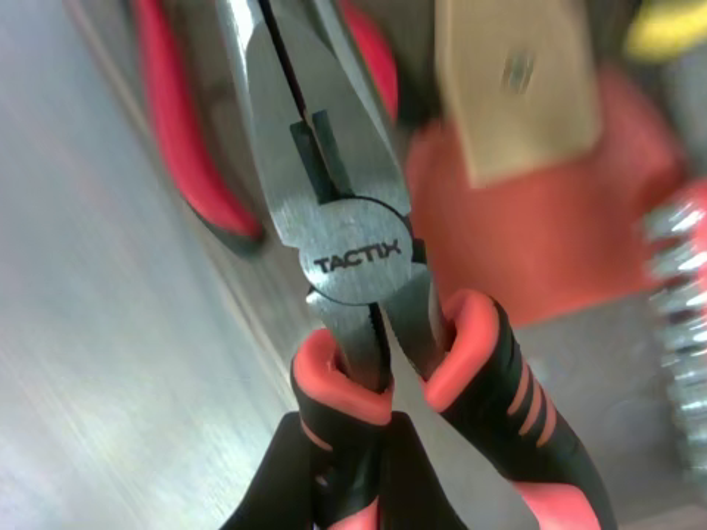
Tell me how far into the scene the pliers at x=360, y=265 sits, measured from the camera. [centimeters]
Close to 8.3 cm.

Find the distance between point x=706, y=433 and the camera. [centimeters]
16.3 cm.

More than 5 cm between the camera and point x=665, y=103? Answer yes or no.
yes

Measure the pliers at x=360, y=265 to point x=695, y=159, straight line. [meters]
Approximately 0.117 m.

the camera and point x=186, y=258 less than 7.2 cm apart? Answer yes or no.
no

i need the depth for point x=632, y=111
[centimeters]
13.3 cm from the camera.

